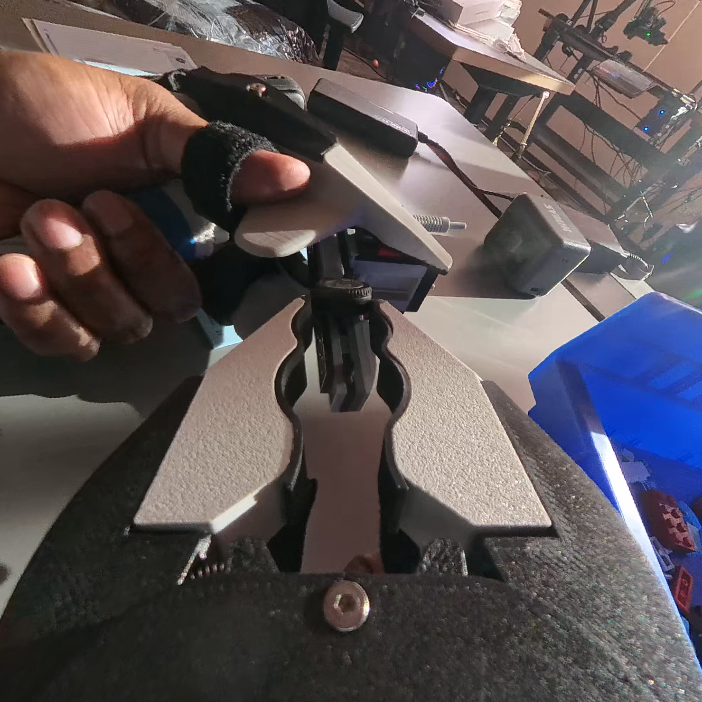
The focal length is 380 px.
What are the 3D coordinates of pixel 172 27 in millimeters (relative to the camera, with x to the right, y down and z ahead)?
(-331, -602, 693)

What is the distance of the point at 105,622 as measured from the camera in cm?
5.2

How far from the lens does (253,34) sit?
2.601 ft

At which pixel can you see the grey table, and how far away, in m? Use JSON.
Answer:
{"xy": [39, 444], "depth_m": 0.146}

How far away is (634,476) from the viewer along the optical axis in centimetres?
24.8

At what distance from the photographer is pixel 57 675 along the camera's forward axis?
44 millimetres

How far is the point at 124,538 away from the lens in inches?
2.42

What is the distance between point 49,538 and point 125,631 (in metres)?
0.024

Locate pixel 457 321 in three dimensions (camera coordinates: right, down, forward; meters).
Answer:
(0.081, -0.023, 0.292)

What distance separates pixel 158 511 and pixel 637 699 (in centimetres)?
7.0

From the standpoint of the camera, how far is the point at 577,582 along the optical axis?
0.059 m

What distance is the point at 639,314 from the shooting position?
0.196 metres

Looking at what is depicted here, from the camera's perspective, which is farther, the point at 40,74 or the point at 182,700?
the point at 40,74

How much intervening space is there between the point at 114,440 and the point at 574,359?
9.25 inches

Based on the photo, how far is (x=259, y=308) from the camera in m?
0.177

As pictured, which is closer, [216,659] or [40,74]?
[216,659]

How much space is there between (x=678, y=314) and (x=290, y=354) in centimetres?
20.3
